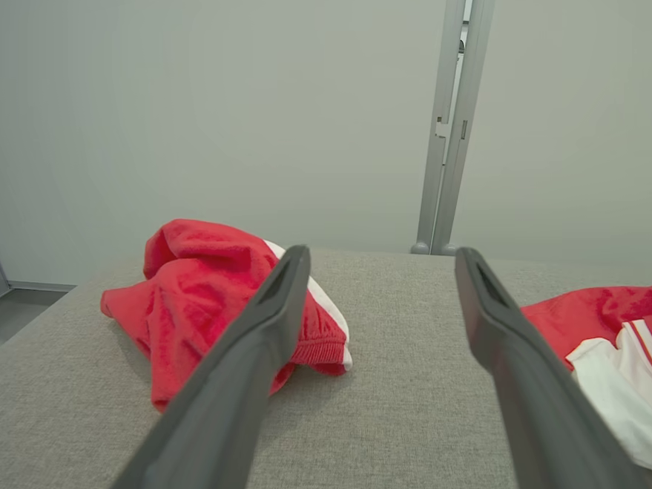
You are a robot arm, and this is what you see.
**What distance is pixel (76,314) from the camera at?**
14.6 inches

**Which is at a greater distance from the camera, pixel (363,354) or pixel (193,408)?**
pixel (363,354)

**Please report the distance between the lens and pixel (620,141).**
24.3 inches

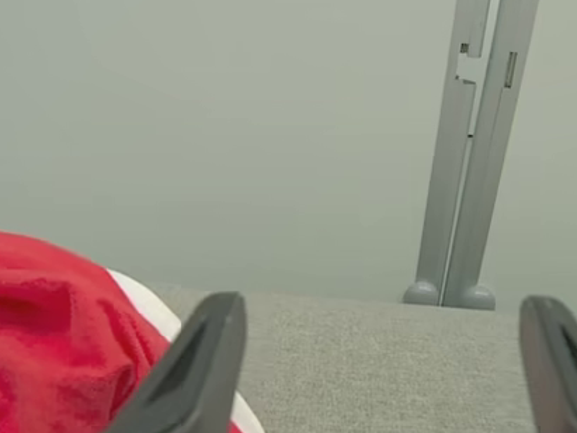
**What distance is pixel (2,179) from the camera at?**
30.1 inches

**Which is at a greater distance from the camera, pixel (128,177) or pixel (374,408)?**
pixel (128,177)

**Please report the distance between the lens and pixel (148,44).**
27.7 inches

